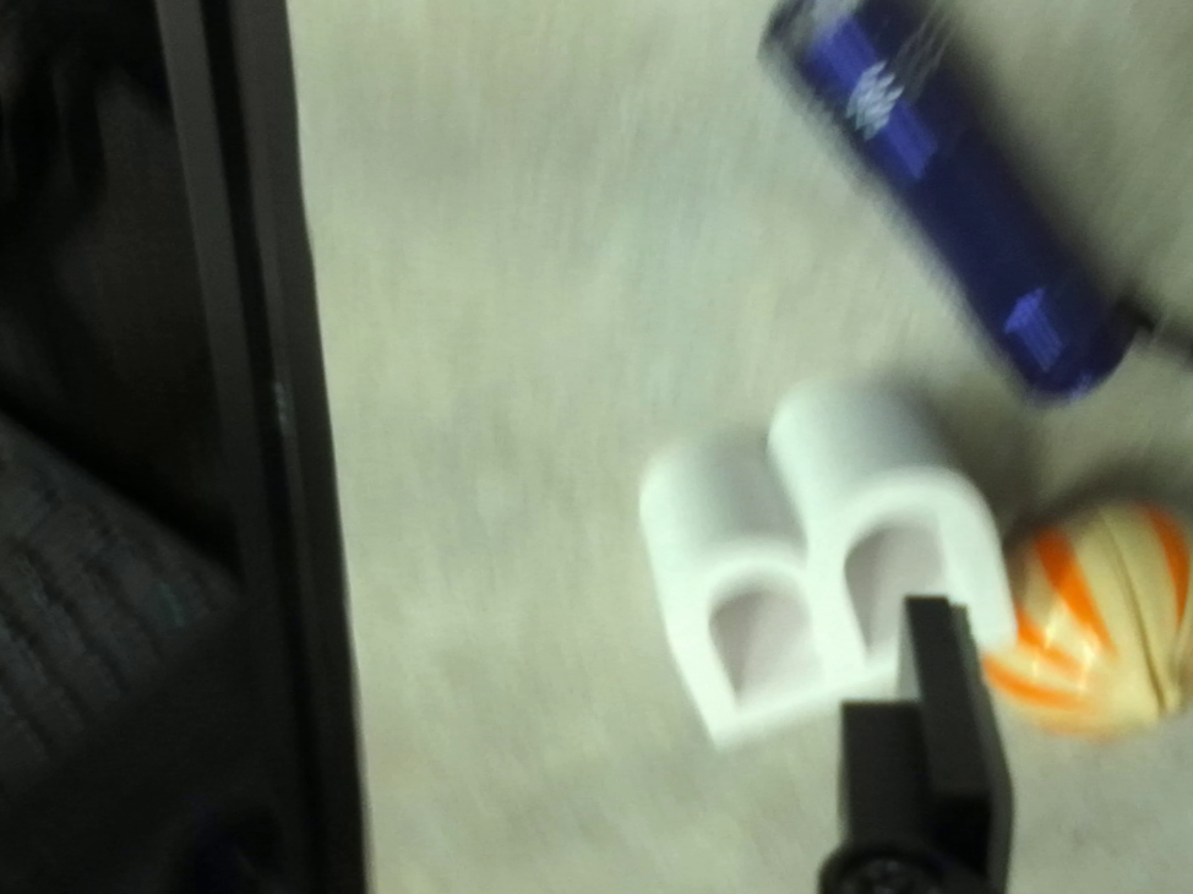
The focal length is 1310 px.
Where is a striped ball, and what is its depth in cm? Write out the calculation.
Position in the image: (1118, 617)
Edges: (1091, 739), (1139, 500)
Apparent size = √((1139 − 1091)² + (739 − 500)²) = 244 px
Physical size ≈ 5.0 cm
Depth = focal length × physical size / apparent size = 1310 × 5.0 / 244 = 26.8 cm
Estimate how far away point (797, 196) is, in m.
0.237
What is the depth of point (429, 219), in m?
0.226
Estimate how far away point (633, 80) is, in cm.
22.0
